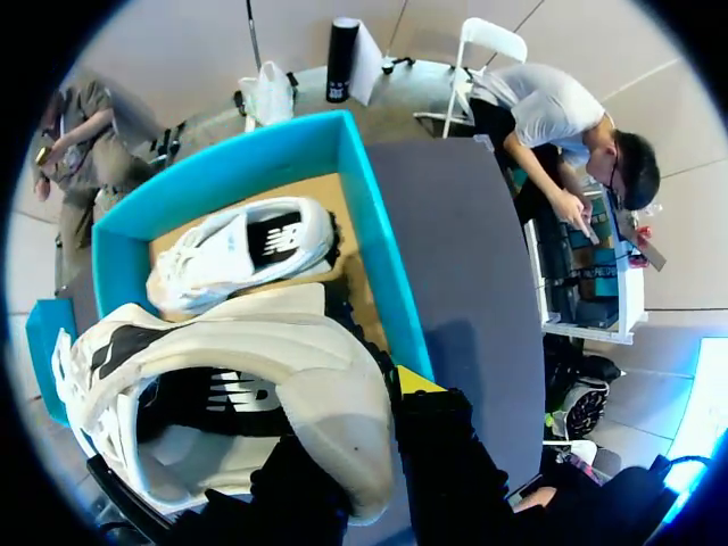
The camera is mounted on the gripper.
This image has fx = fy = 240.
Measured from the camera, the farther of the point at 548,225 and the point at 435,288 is the point at 548,225.
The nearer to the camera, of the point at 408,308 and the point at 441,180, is the point at 408,308.
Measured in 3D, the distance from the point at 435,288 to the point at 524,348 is 0.240 meters.
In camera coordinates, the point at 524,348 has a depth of 0.401 meters.
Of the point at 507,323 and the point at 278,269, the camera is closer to the point at 278,269.
